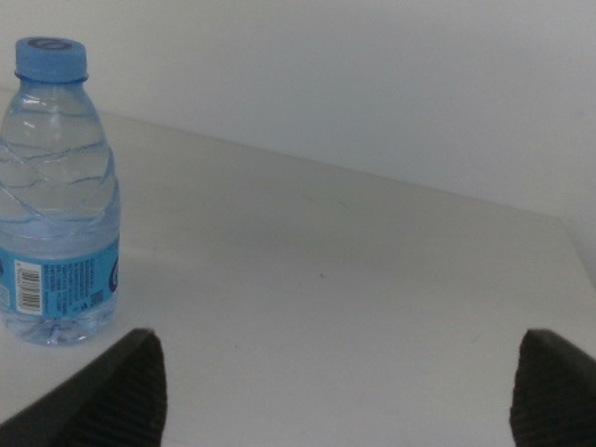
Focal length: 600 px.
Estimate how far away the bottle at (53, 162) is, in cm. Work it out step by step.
Real span ≈ 16.6 cm
Endpoints: (53, 39), (53, 343)
Span in pixels = 343 − 39 = 304 px
Distance from the camera = focal length × real span / span in pixels = 600 × 16.6 / 304 = 32.8 cm
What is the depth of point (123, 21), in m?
0.621
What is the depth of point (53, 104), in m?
0.292
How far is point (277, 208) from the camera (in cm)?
54.2
